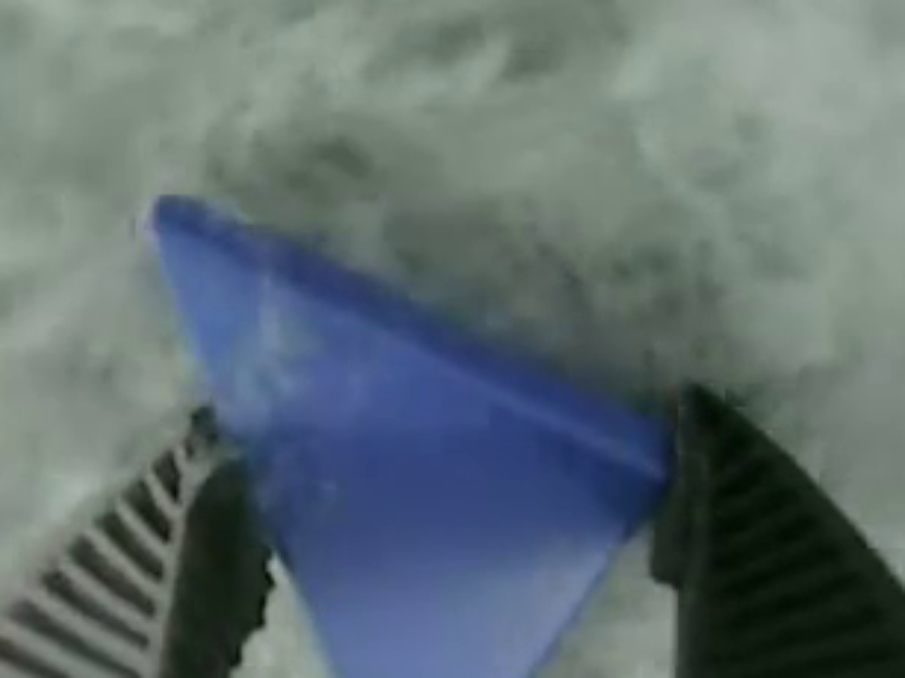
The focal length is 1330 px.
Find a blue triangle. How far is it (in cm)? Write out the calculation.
Pixel: (420, 470)
Opposite edges: (266, 523), (583, 386)
Apparent size = √((583 − 266)² + (523 − 386)²) = 345 px
Physical size ≈ 3.0 cm
Distance = focal length × physical size / apparent size = 1330 × 3.0 / 345 = 11.6 cm
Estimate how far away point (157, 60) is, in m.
0.111
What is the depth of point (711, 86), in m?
0.113
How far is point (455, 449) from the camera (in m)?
0.114
